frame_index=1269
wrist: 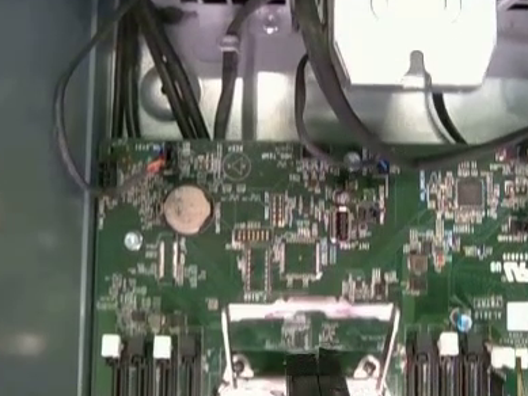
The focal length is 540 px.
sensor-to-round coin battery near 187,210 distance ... 0.230 metres
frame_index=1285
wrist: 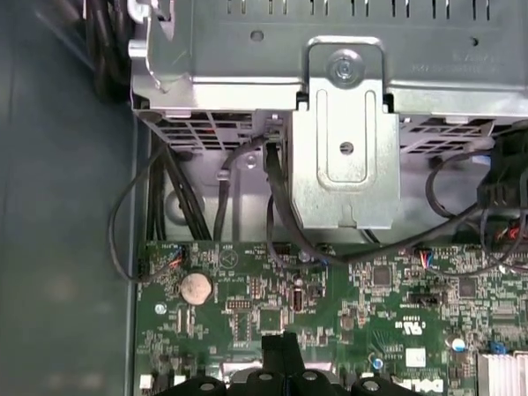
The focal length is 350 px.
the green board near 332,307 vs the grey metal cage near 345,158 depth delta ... 0.074 metres
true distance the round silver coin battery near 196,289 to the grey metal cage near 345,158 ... 0.129 metres
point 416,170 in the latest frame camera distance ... 0.255 metres
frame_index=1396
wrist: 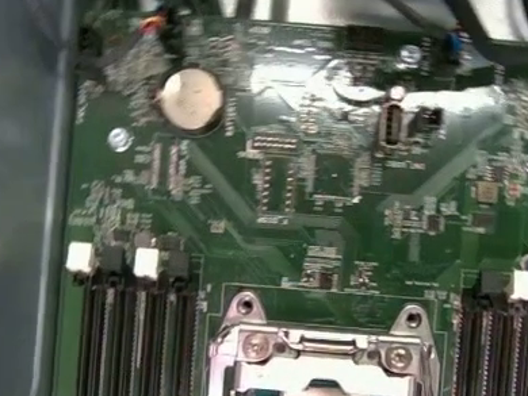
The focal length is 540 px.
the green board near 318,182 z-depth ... 0.181 metres
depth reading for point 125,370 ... 0.175 metres
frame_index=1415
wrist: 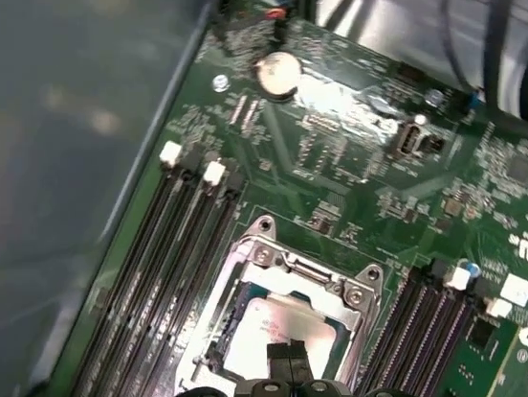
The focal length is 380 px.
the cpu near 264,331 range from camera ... 0.169 metres
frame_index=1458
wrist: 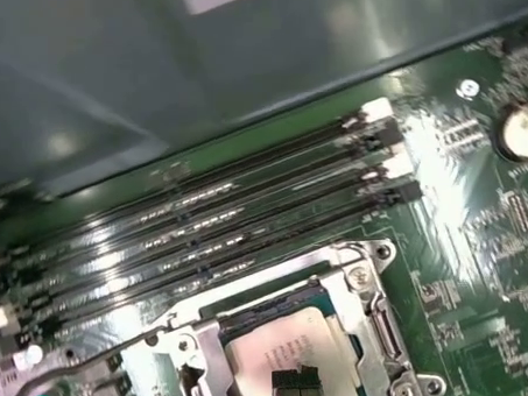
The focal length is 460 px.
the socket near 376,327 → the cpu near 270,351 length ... 0.040 metres
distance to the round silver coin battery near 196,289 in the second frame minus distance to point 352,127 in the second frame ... 0.066 metres
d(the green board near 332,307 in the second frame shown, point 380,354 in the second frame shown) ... 0.044 metres
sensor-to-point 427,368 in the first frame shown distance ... 0.231 metres
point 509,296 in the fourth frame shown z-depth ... 0.178 metres
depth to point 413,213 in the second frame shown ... 0.251 metres
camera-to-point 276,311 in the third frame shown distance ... 0.177 metres
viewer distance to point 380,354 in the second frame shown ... 0.228 metres
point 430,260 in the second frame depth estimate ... 0.216 metres
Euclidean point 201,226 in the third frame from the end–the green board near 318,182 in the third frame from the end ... 0.042 metres
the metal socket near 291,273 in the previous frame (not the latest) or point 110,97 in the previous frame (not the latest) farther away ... The metal socket near 291,273 in the previous frame (not the latest)
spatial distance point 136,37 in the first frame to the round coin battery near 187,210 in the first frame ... 0.088 metres
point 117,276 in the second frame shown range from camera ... 0.204 metres
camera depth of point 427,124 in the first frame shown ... 0.247 metres
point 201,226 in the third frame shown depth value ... 0.182 metres
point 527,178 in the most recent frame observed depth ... 0.175 metres
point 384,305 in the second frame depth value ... 0.231 metres
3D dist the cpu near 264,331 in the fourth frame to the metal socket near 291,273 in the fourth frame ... 0.028 metres
